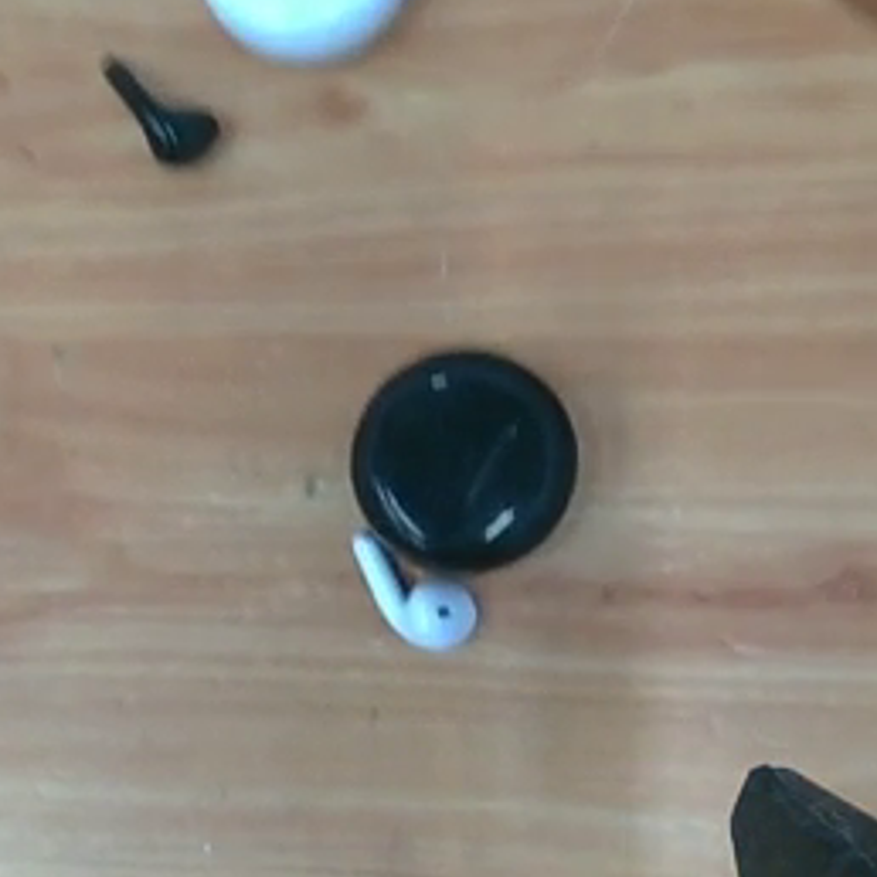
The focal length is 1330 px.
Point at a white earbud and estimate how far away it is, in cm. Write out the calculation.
Pixel: (433, 613)
Edge pixels: (363, 572), (470, 636)
Size in pixels = √((470 − 363)² + (636 − 572)²) = 125 px
True size ≈ 2.8 cm
Distance = focal length × true size ÷ size in pixels = 1330 × 2.8 ÷ 125 = 29.8 cm
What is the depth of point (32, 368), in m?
0.31
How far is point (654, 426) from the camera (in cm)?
29.9
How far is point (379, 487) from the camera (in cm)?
28.2
